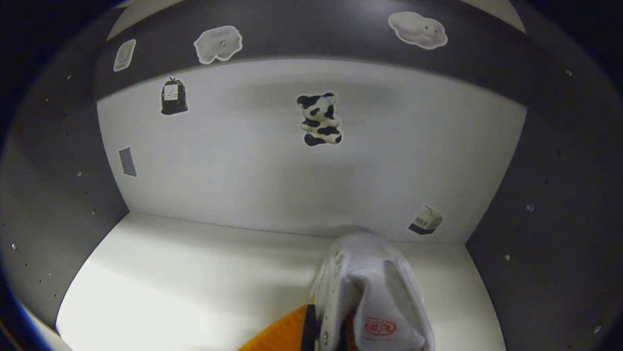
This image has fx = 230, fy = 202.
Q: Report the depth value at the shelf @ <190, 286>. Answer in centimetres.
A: The depth is 16.4 cm.
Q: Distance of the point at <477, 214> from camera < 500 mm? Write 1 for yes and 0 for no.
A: 1
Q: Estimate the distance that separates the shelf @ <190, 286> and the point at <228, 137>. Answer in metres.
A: Close to 0.165 m.
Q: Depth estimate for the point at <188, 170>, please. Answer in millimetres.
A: Approximately 212 mm.
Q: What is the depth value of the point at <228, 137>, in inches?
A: The depth is 7.5 in.
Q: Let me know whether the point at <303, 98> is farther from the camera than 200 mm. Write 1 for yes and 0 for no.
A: 0
